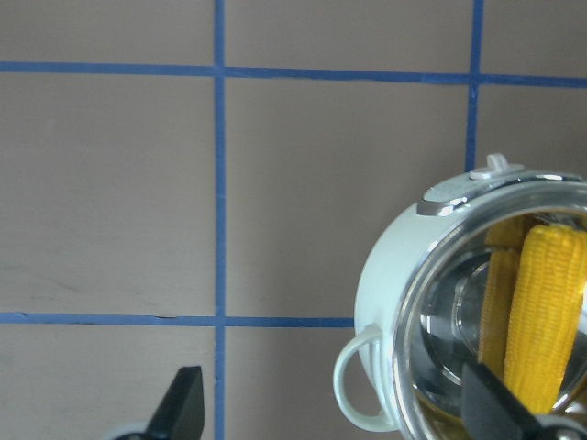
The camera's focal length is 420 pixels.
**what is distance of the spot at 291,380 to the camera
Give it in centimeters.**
Maybe 42 centimeters.

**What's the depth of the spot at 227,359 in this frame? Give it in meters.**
The camera is 0.42 meters from the spot at 227,359.

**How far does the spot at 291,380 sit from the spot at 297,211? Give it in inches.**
approx 7 inches

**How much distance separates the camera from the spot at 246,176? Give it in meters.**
0.41 meters.

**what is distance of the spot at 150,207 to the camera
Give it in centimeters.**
Roughly 41 centimeters.

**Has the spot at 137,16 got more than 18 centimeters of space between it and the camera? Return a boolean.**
true

